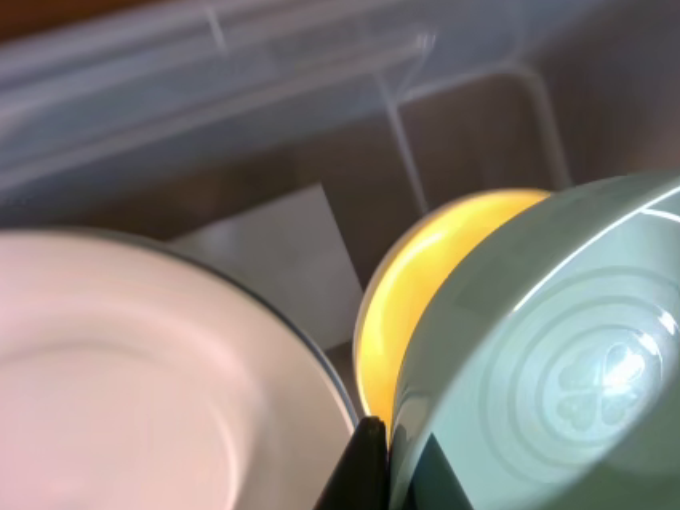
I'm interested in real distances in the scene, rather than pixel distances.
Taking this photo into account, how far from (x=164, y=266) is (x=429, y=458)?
12.0cm

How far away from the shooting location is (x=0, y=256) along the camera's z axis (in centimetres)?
15.9

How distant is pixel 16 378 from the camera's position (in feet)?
0.667

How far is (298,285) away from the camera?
0.238 metres

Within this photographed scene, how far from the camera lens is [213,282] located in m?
0.172

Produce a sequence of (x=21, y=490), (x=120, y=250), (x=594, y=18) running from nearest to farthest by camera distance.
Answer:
1. (x=120, y=250)
2. (x=21, y=490)
3. (x=594, y=18)

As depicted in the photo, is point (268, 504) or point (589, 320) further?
point (268, 504)

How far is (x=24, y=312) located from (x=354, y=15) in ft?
0.569

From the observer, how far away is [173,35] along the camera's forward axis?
221mm

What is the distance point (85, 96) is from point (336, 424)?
0.162m

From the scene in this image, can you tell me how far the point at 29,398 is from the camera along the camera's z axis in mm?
206

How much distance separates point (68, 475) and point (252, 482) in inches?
2.74

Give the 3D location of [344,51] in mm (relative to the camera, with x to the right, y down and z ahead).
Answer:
(3, -89, 230)

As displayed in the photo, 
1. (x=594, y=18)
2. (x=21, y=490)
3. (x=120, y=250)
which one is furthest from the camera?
(x=594, y=18)

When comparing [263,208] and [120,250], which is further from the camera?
[263,208]

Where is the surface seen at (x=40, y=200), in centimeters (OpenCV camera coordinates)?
(-11.9, -2.2, 22.2)

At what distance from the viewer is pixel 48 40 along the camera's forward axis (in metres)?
0.216

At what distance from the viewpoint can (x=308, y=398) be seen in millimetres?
194

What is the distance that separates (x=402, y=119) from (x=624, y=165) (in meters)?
0.122

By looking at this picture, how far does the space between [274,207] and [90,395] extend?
0.103 metres

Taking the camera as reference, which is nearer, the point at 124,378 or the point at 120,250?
the point at 120,250

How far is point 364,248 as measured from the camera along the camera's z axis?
0.241 metres

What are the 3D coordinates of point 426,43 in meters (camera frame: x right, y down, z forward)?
(0.040, -0.096, 0.234)
